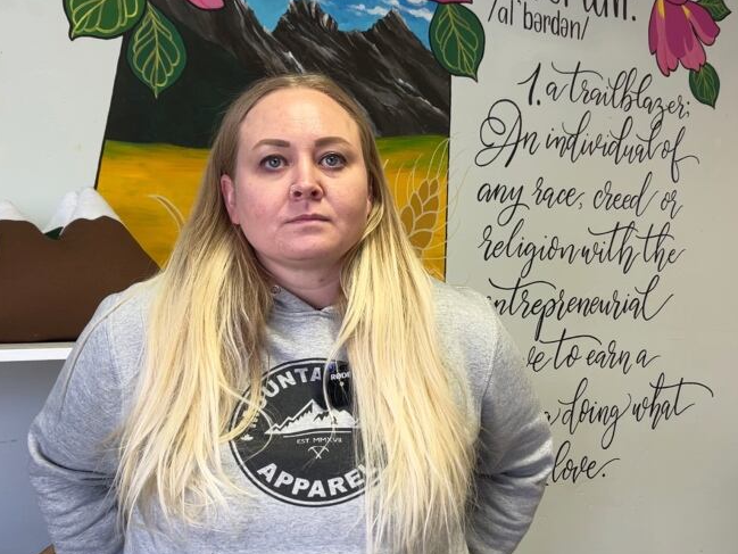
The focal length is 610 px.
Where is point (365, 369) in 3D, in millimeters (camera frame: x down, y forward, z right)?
(126, 842, -5)

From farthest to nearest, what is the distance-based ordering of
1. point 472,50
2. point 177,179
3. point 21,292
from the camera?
point 472,50 > point 177,179 > point 21,292

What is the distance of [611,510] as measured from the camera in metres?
1.71

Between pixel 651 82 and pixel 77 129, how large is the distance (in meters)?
1.50

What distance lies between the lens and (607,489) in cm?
171

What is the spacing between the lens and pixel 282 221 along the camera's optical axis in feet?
2.61

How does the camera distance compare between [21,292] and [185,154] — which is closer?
[21,292]

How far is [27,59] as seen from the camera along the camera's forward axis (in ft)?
3.92

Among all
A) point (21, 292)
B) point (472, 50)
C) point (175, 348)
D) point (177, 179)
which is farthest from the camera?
point (472, 50)

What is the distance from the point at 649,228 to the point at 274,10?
117 centimetres

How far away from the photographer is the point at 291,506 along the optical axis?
77cm

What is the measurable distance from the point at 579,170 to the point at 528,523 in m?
0.98

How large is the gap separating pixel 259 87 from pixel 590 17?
118 cm

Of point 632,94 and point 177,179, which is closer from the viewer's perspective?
point 177,179

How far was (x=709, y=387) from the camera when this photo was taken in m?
1.83

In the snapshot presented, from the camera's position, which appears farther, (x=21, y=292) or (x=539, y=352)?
(x=539, y=352)

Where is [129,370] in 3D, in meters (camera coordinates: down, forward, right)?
(0.12, 0.81, -0.32)

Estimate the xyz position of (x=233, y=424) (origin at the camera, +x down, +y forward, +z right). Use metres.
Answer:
(0.19, 0.80, -0.18)

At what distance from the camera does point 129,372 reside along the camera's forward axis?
0.81m

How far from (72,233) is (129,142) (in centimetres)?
32

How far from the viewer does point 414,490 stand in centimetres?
79

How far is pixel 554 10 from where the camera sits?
1627 millimetres

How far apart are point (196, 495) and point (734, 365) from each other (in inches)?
67.2
